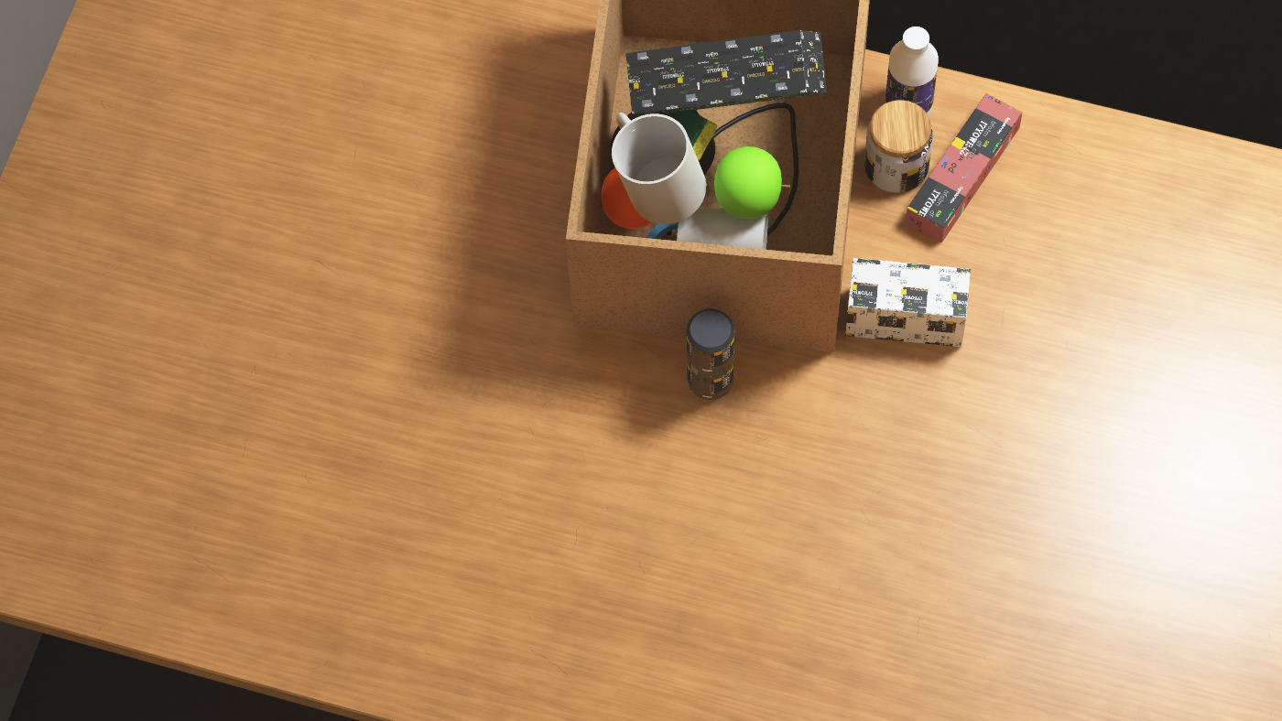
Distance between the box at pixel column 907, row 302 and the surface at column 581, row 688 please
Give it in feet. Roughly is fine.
Roughly 2 ft.
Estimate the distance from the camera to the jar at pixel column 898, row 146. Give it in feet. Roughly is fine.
Roughly 12 ft.
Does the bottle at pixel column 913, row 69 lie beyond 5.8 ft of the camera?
Yes.
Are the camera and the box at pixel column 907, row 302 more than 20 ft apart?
No.
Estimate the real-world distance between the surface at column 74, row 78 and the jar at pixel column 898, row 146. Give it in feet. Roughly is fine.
Roughly 3 ft.
